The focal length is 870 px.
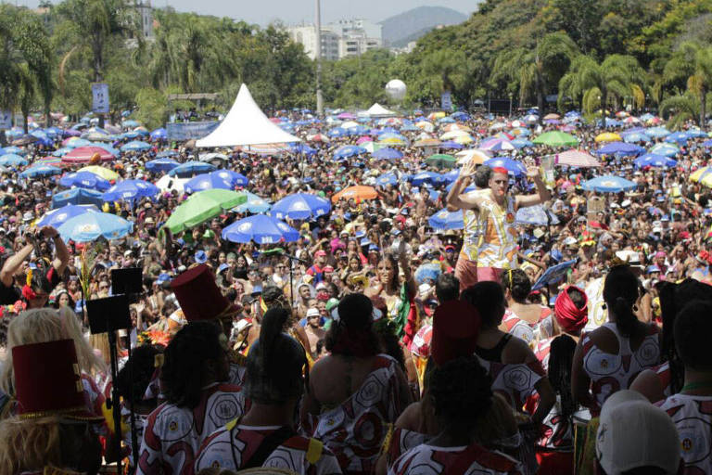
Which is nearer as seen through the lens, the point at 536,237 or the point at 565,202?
the point at 536,237

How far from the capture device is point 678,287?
3469mm

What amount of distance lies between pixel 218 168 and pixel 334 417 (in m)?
24.2

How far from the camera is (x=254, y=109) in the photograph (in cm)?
1973

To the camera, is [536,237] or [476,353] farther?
[536,237]

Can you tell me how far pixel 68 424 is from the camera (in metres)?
2.95

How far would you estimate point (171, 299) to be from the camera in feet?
29.6

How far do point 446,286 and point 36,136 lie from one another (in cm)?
3938

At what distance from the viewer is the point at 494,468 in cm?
259

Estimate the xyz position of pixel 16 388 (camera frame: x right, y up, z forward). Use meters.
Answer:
(-1.17, -0.52, 3.01)

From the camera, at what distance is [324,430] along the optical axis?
11.8 feet

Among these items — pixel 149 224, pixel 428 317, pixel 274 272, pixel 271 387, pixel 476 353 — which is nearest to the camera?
pixel 271 387

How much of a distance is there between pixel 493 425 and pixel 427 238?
12.0m

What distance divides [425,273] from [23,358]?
21.7 feet

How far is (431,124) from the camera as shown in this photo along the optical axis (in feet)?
150

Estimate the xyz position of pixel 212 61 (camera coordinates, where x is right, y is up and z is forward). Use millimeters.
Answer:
(-8667, 10631, 52656)

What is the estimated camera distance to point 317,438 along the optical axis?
141 inches

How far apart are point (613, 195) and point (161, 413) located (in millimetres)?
18884

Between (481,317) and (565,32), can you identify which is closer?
(481,317)

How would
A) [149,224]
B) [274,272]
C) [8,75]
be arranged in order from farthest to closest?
[8,75]
[149,224]
[274,272]

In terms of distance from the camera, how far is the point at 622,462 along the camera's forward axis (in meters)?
2.06

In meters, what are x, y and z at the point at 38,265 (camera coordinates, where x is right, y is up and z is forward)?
(-4.20, -0.37, 11.51)

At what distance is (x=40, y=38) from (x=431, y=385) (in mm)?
41927
